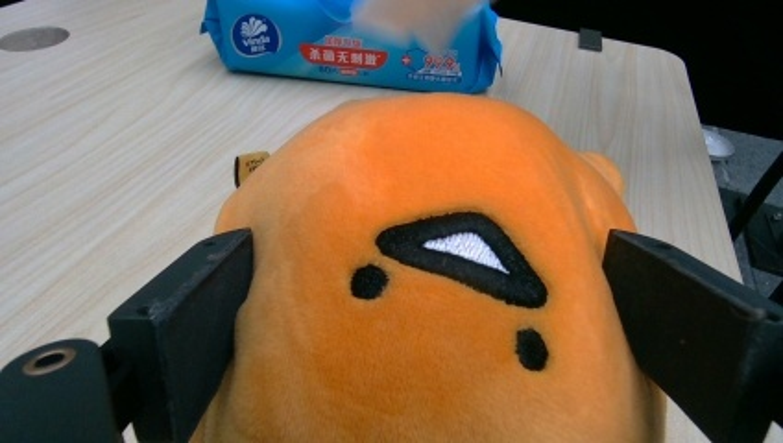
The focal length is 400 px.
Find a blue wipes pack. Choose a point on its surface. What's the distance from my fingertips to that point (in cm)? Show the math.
Where the fingertips would meet: pixel (425, 248), depth ≈ 11.4 cm
Blue wipes pack: pixel (300, 39), depth ≈ 27.2 cm
Forward = object depth − fingertip depth = 27.2 − 11.4 = 15.8 cm
Right of the fingertips ≈ -7.2 cm
Down from the fingertips ≈ -13.2 cm
Total distance = √(forward² + right² + down²) = √(15.8² + (-7.2)² + (-13.2)²) = 21.8 cm
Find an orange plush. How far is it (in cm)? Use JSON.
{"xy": [431, 329], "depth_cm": 7.2}
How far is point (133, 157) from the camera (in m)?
0.230
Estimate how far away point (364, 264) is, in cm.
7.6
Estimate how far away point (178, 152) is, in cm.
23.5
